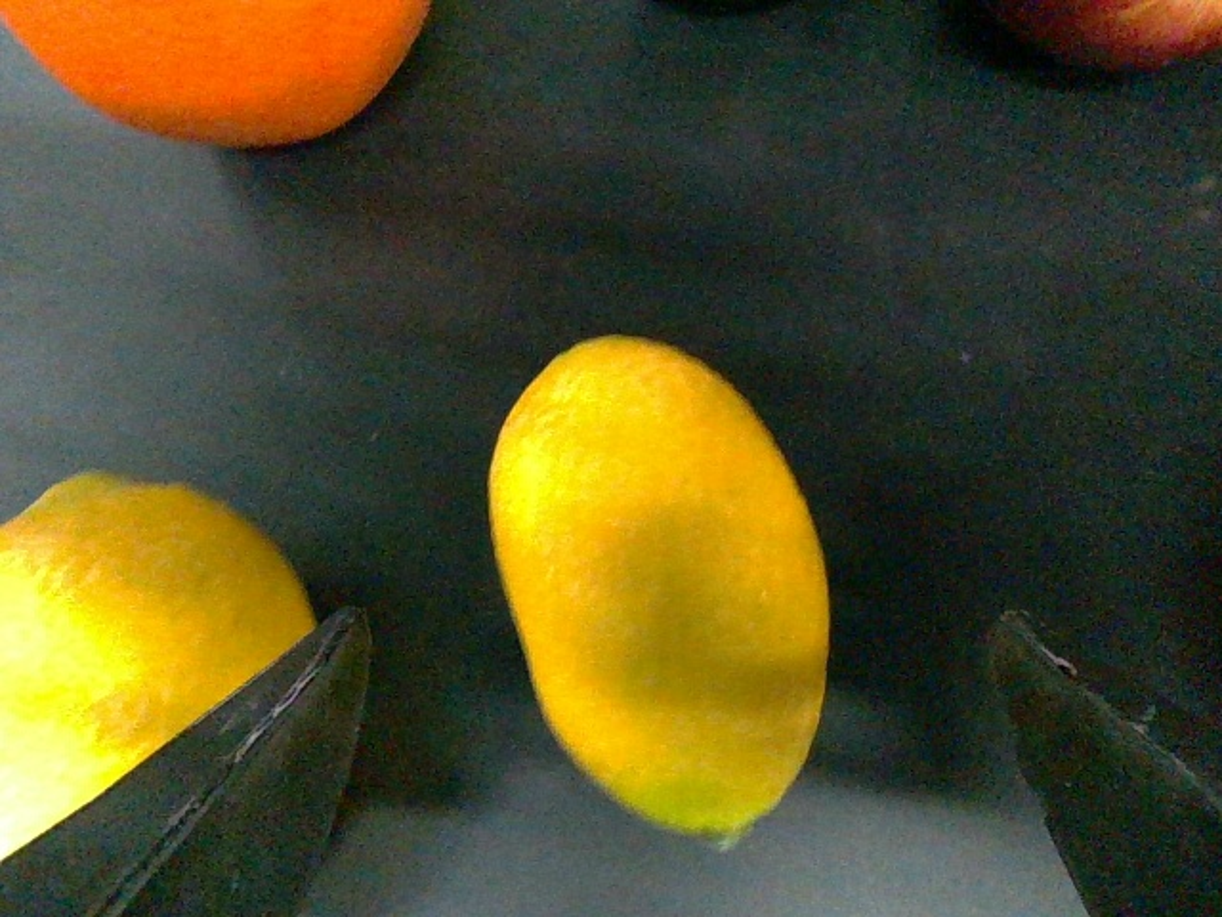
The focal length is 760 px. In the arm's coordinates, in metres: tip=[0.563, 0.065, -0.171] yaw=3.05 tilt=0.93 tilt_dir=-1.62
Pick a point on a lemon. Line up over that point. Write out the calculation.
Lemon: pixel (659, 583)
Where the gripper would land: (668, 652)
Offset right in the image ≈ -0.001 m
Offset up in the image ≈ 0.010 m
Image right, in the arm's axes = (cos(yaw), sin(yaw)) = (cos(3.05), sin(3.05)) = (-0.996, 0.091)
Image up, in the arm's axes = (-sin(yaw), cos(yaw)) = (-0.091, -0.996)
Move = offset right * image right + offset up * image up = -0.001 * (-0.996, 0.091) + 0.010 * (-0.091, -0.996) = (0.000, -0.010) m
Target = tip + move = (0.563, 0.065) + (0.000, -0.010) = (0.563, 0.055) m
Distance to move = sqrt(0.000^2 + (-0.010)^2) = 0.010 m
Lined up already (within 0.02 m)? 0.010 < 0.02, so yes
